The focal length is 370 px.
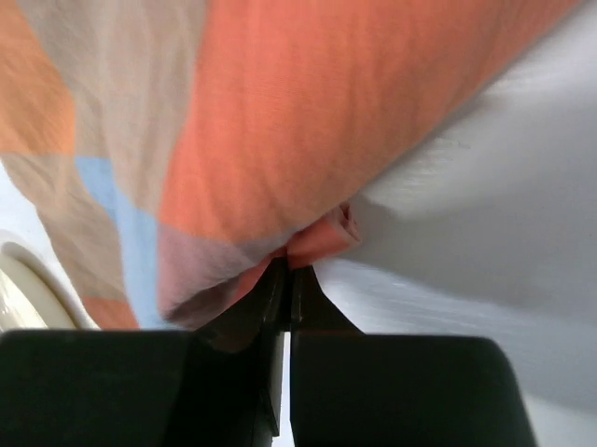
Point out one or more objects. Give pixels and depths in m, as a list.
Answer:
- cloth (322, 233): 0.123 m

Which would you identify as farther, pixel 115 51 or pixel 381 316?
pixel 381 316

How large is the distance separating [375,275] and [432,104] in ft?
0.22

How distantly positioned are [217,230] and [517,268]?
87 mm

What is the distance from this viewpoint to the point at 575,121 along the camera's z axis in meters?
0.09

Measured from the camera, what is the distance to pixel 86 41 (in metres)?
0.13

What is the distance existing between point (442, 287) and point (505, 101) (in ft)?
0.20

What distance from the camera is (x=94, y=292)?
0.23 m

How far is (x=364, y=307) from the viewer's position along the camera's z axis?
0.14 m

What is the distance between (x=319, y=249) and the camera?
0.13 meters

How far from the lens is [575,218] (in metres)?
0.09

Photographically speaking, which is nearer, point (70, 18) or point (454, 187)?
point (454, 187)

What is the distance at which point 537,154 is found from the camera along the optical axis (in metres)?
0.09

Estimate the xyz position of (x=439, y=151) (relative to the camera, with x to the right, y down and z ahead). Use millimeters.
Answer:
(38, -20, 104)

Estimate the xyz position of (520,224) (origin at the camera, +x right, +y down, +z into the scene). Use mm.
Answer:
(59, 1, 101)

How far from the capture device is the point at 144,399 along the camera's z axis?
30 millimetres

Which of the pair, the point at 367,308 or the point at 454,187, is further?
the point at 367,308
